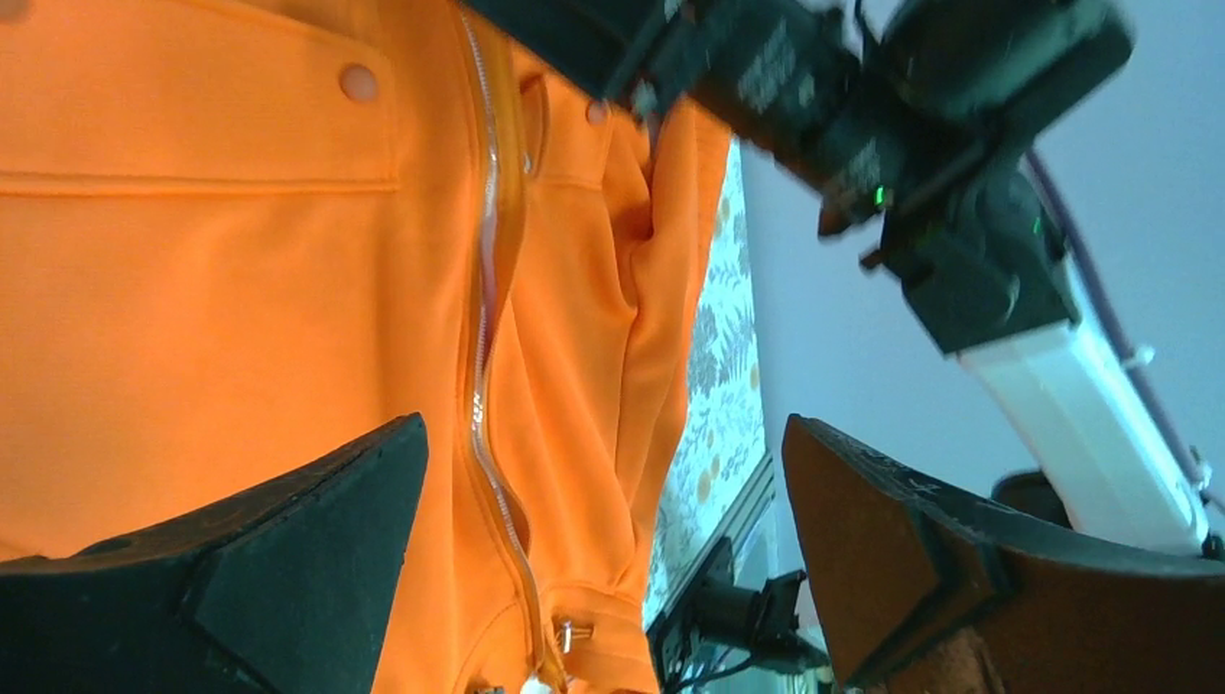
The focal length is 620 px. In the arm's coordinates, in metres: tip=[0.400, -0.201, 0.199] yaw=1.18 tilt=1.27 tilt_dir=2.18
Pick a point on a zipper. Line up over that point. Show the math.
Zipper: pixel (551, 668)
Where the gripper would land: (206, 414)
Error right in the image: about 0.223 m
Error up in the image: about -0.179 m
Image right, in the arm's axes = (cos(yaw), sin(yaw)) = (cos(1.18), sin(1.18)) = (0.381, 0.925)
Image up, in the arm's axes = (-sin(yaw), cos(yaw)) = (-0.925, 0.381)
Move = error right * image right + error up * image up = 0.223 * (0.381, 0.925) + (-0.179) * (-0.925, 0.381) = (0.251, 0.138) m
New position = tip + move = (0.400, -0.201) + (0.251, 0.138) = (0.651, -0.063) m
Length of the move = sqrt(0.251^2 + 0.138^2) = 0.286 m
Lined up to begin with (within 0.02 m)? 0.286 >= 0.02, so no
